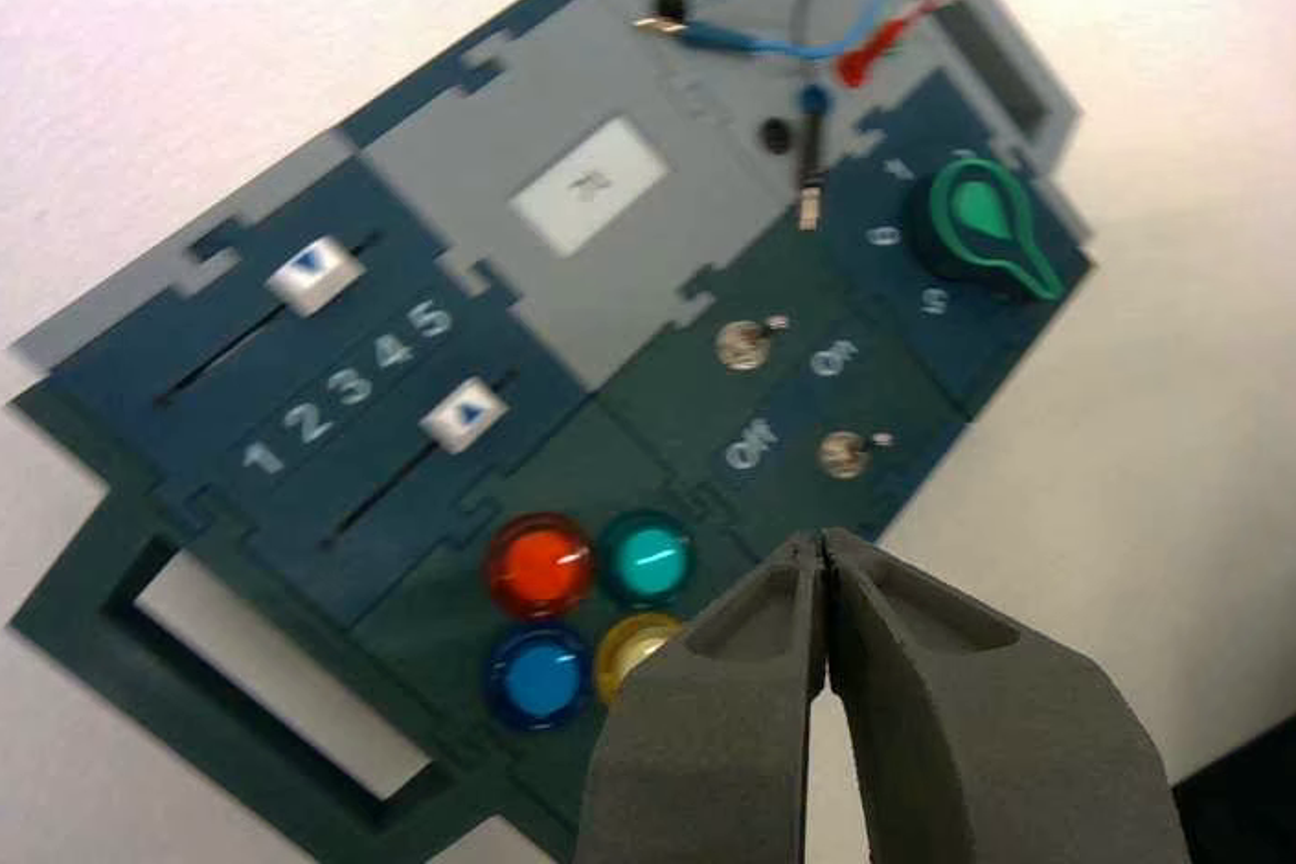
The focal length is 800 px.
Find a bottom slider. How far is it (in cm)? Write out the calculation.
Pixel: (467, 418)
Endpoints: (437, 442), (489, 390)
Size in the image = √((489 - 437)² + (442 - 390)²) = 74 px
Actual size ≈ 2.1 cm
Distance from the camera = focal length × actual size / size in the image = 800 × 2.1 / 74 = 22.7 cm
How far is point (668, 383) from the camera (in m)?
0.27
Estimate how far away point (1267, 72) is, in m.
0.54
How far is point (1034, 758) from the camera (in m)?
0.07
